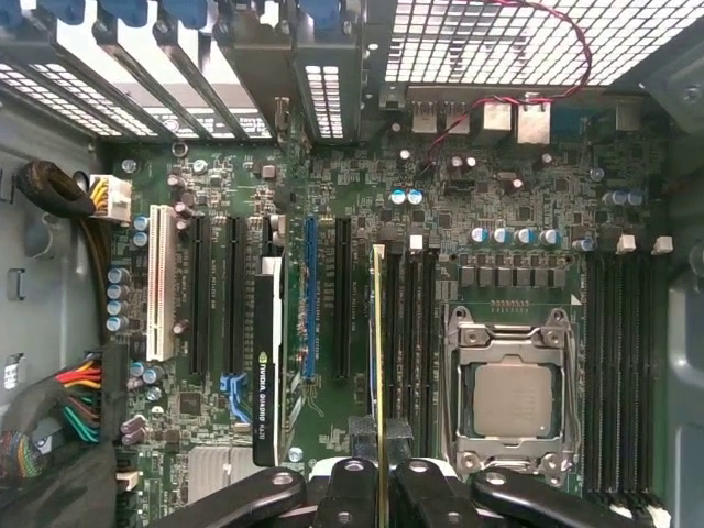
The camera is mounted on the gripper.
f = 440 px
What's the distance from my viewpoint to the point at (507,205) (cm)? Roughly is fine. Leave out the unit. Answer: 25
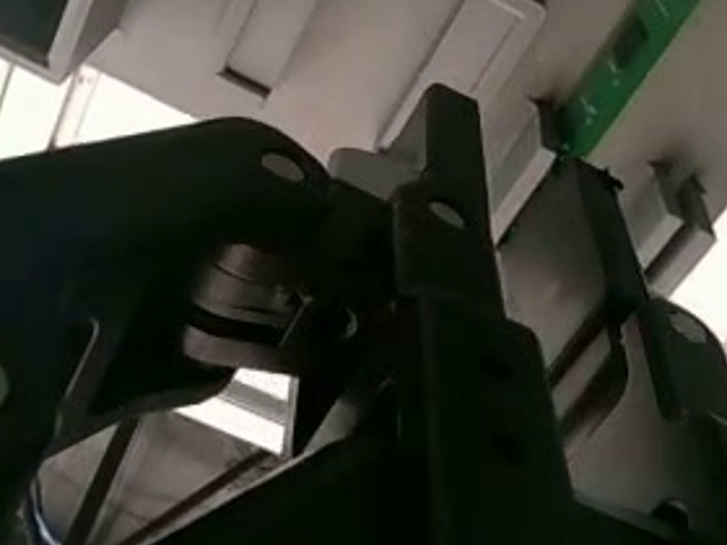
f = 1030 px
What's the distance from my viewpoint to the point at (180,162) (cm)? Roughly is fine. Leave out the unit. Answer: 11
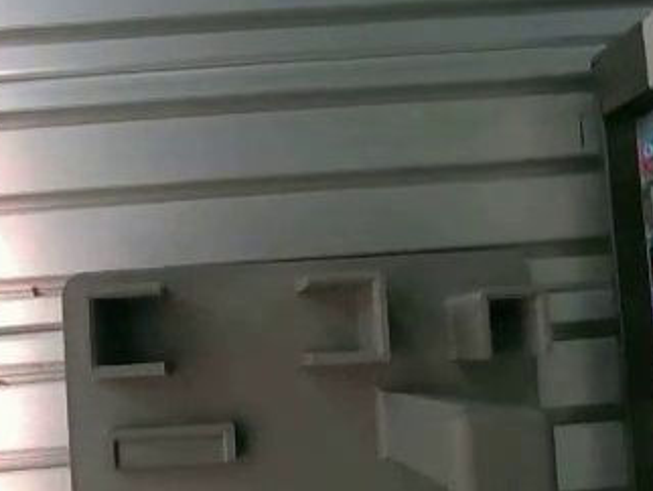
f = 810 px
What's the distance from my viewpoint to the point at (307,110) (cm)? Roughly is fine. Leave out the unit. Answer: 39
